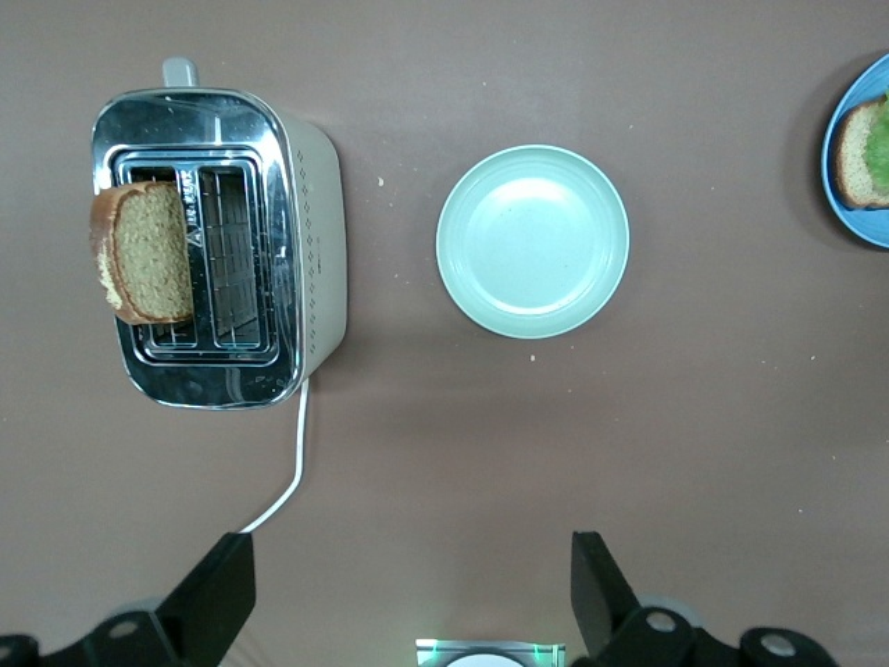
Input: Pushing the toaster leftward: does that bring it nearer the image centre?
1. no 2. yes
Output: 1. no
Input: Of the two upright gridlines in a rule-of-thirds overlay, which one, right or left, is closer to the toaster?
1. left 2. right
Output: 1. left
